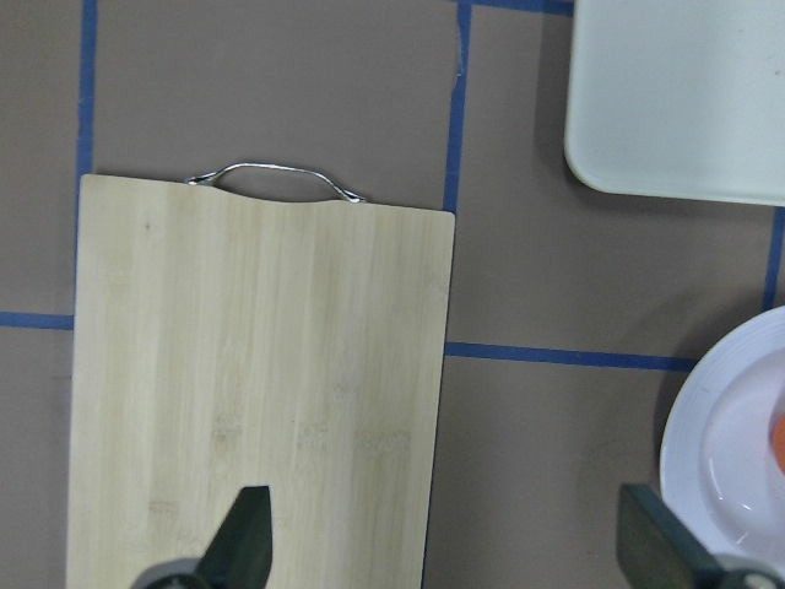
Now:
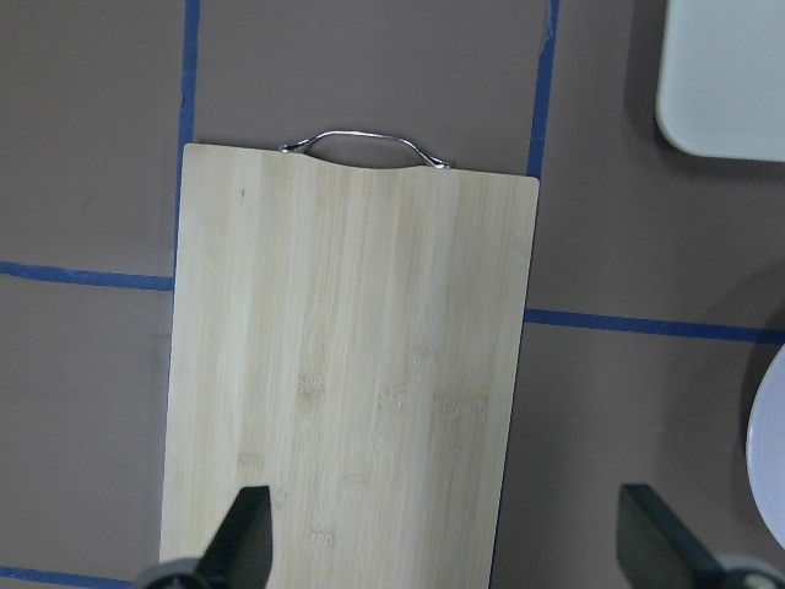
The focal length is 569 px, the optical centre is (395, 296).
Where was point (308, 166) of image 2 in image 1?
[217, 199]
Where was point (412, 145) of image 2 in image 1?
[326, 178]
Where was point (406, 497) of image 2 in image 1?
[328, 538]
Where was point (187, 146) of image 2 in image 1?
[85, 177]
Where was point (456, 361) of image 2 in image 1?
[377, 397]
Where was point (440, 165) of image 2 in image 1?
[356, 199]
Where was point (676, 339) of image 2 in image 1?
[591, 368]
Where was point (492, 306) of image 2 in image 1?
[411, 340]
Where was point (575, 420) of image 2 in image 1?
[497, 451]
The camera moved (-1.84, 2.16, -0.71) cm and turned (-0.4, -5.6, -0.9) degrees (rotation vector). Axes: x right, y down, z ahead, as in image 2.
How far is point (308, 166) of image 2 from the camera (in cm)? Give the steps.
Match in image 1: (217, 199)
Lens distortion: small
Corrected for the turn = (217, 199) rotated by (0.4, 5.6, 0.9) degrees = (278, 195)
Parallax in x = 278 - 308 = -30 px
Pixels from centre = 278 - 395 = -117 px
Depth = (focal length * move right - pixels from centre * move ahead) / parallax = (569 * (-1.84) - (-117) * (-0.71)) / (-30) = (-1046.96 - 83.07) / (-30) = -1130.03 / (-30) = 37.7 cm
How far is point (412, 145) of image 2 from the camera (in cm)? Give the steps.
Match in image 1: (326, 178)
Lens distortion: small
Corrected for the turn = (326, 178) rotated by (0.4, 5.6, 0.9) degrees = (384, 174)
Parallax in y = 174 - 145 = 29 px
Pixels from centre = 174 - 296 = -122 px
Depth = (focal length * move down - pixels from centre * move ahead) / parallax = (569 * 2.16 - (-122) * (-0.71)) / 29 = (1229.04 - 86.62) / 29 = 1142.42 / 29 = 39.4 cm
